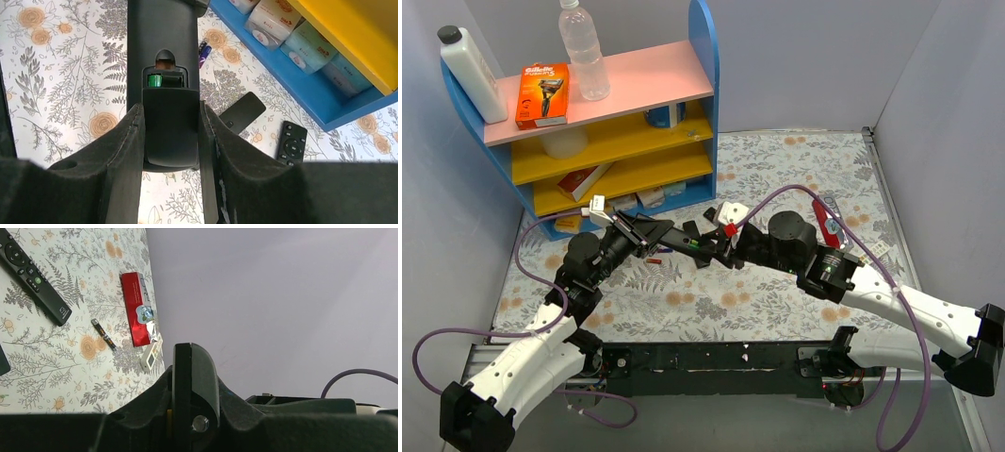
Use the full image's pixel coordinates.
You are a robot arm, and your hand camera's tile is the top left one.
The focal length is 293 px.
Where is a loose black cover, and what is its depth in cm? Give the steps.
Position in the image: (240, 112)
Edges: (234, 102), (251, 122)
Span in pixels = sqrt((251 - 234)**2 + (122 - 102)**2) = 26 px
Real span ~ 3.8 cm
Distance from the camera = focal length * real span / span in pixels = 293 * 3.8 / 26 = 42.8 cm
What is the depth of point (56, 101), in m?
0.408
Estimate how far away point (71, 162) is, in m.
0.075
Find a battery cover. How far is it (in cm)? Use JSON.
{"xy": [171, 129], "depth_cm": 15.0}
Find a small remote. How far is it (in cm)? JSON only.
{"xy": [291, 142], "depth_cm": 42.8}
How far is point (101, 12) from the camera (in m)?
0.489
